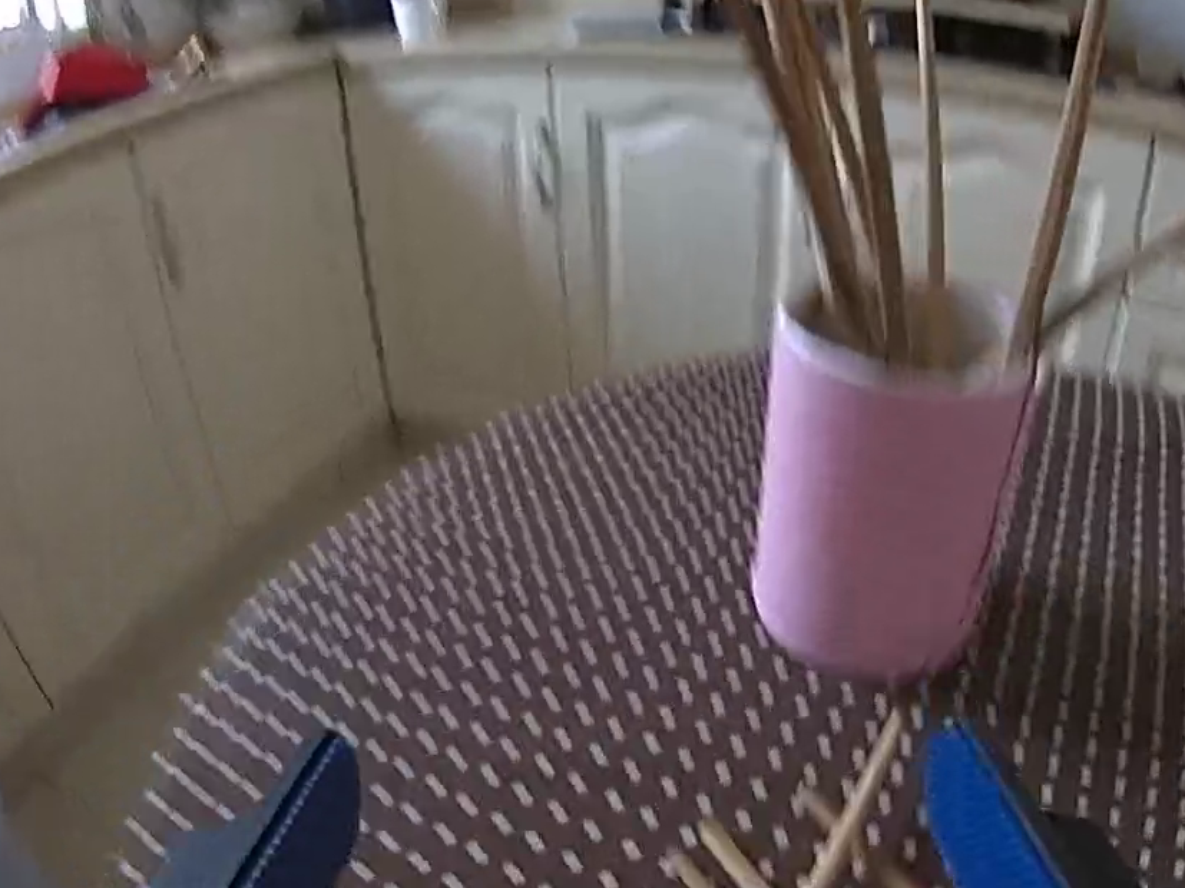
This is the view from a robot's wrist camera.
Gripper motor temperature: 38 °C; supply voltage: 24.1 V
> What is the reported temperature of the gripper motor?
The reported temperature of the gripper motor is 38 °C.
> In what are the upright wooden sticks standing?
The upright wooden sticks are standing in a pink cylindrical container.
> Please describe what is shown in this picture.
A pink container of thin wooden sticks stands on a brown surface patterned with light dashes, with more sticks lying in front of it between two blue-tipped gripper fingers and pale cabinets in the background.
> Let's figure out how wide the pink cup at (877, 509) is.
Around 7.5 centimetres.
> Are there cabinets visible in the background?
Yes, there are.
